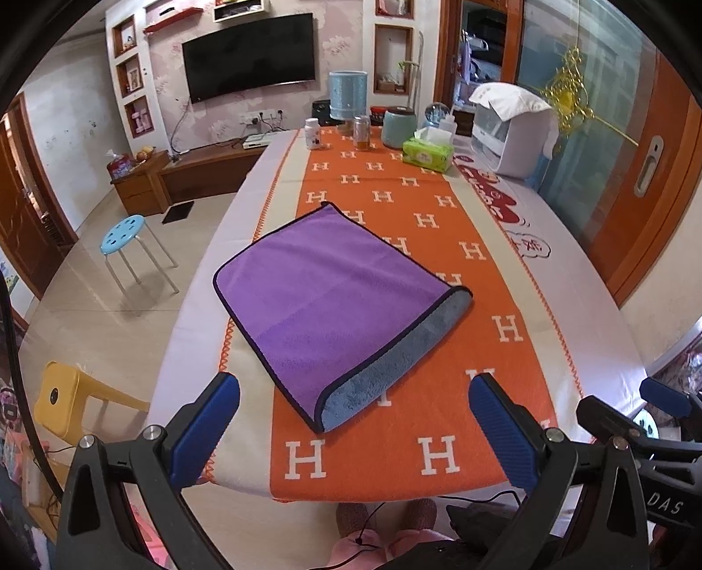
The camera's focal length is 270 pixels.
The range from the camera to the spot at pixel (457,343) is 34.8 centimetres.
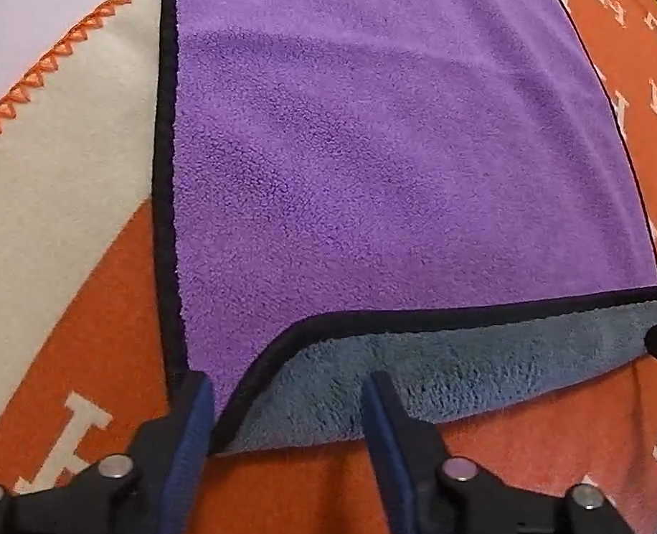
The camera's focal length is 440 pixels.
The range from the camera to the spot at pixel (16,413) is 11.5 centimetres.
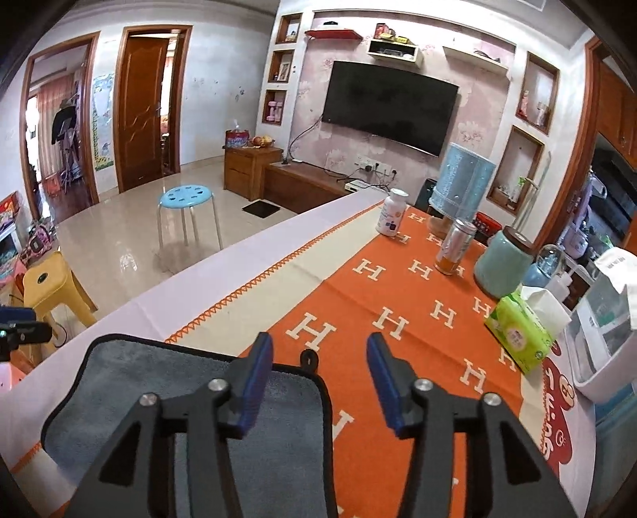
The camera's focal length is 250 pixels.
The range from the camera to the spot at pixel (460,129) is 135.3 centimetres.
